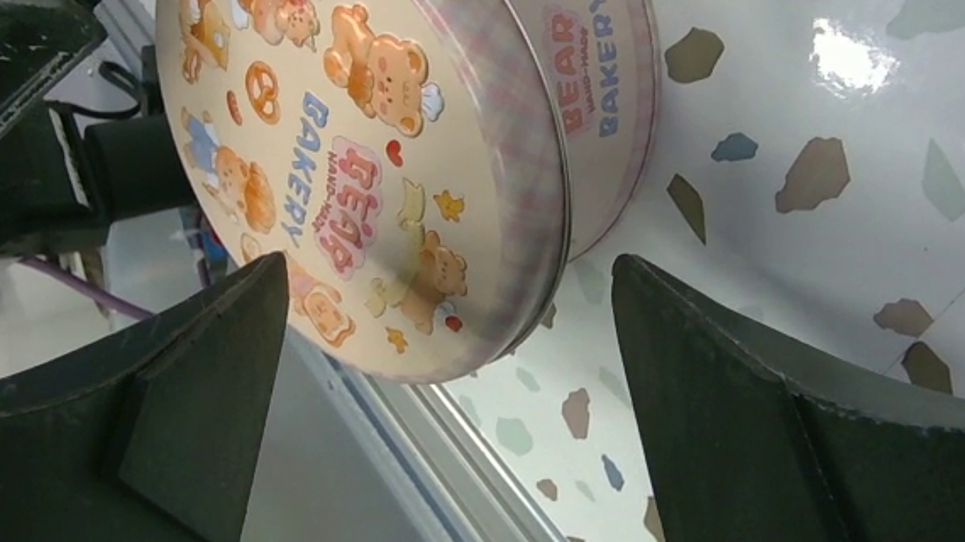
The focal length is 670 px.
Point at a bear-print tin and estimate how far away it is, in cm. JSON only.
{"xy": [410, 78], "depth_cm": 12.9}
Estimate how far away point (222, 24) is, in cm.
16.3
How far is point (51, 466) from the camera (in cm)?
6.2
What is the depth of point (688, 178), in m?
0.169
